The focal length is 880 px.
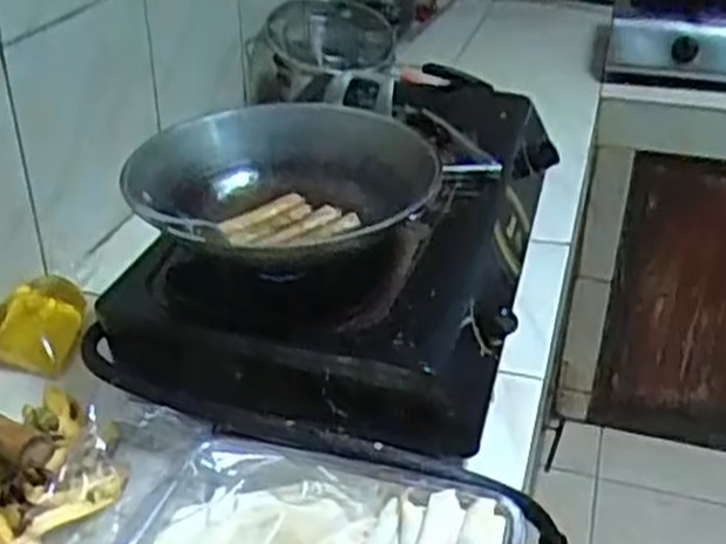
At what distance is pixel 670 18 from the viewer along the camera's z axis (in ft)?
5.375

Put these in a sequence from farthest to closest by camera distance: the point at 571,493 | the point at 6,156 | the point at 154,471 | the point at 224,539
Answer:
the point at 571,493 → the point at 6,156 → the point at 154,471 → the point at 224,539

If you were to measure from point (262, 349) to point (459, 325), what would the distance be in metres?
0.197

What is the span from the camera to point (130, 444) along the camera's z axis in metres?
0.794

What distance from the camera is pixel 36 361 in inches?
35.67

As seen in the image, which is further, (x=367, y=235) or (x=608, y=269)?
(x=608, y=269)

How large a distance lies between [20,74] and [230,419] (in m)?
0.438

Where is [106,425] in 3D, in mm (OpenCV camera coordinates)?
(-231, 138, 791)

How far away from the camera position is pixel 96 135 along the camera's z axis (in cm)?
108.4

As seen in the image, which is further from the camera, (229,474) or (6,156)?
(6,156)

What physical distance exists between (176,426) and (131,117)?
1.759ft

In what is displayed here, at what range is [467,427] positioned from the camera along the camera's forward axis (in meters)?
0.793

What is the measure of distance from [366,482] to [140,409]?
0.209 m

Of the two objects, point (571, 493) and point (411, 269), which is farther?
point (571, 493)

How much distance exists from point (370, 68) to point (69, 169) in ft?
1.887

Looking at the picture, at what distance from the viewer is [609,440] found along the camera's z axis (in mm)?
1964

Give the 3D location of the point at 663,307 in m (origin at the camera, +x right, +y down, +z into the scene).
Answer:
(0.624, 0.074, 1.844)

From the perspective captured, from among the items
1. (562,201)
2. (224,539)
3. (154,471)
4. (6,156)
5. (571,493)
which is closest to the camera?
(224,539)

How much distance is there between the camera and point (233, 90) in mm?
1378

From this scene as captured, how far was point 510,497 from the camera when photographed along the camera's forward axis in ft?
2.416

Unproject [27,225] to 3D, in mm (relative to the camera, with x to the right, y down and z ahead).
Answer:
(-376, -52, 984)

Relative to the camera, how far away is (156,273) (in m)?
0.811

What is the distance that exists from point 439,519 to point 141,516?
0.783ft
